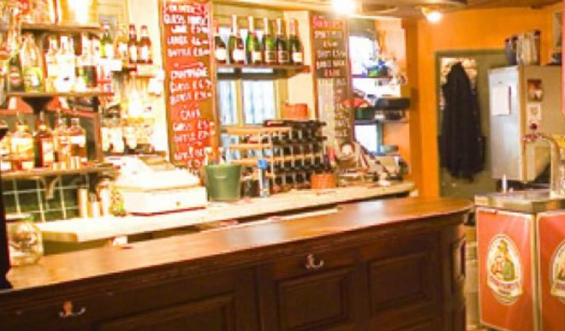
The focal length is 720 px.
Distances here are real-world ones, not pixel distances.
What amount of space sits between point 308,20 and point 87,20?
91.4 inches

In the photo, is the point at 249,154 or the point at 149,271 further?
the point at 249,154

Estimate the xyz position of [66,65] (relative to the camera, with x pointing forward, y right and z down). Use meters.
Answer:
(4.70, -1.42, -0.66)

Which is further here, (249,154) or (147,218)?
(249,154)

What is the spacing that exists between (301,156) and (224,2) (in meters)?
1.45

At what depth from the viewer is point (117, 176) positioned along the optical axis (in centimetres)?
514

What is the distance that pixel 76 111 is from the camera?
4.92 m

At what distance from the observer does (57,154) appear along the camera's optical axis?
4.75m

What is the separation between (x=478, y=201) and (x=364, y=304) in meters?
2.05

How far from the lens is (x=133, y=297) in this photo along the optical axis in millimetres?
2650

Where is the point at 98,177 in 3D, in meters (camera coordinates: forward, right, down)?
(5.12, -1.32, 0.09)

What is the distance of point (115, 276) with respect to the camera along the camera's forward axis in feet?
8.43

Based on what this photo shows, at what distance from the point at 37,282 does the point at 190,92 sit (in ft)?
10.8

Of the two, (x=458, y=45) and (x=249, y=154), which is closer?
(x=249, y=154)

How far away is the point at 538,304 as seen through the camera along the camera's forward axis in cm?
473

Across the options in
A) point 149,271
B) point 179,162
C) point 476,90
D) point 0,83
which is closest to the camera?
point 149,271

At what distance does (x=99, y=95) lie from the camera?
489 centimetres

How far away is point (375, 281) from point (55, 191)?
2.56 meters

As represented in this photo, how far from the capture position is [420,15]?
4430mm

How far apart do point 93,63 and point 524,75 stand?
4.26 metres

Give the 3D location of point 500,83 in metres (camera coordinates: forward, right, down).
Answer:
(7.39, 2.21, -0.83)

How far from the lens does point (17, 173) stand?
14.6ft

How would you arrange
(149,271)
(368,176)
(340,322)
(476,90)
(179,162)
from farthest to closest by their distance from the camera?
(476,90), (368,176), (179,162), (340,322), (149,271)
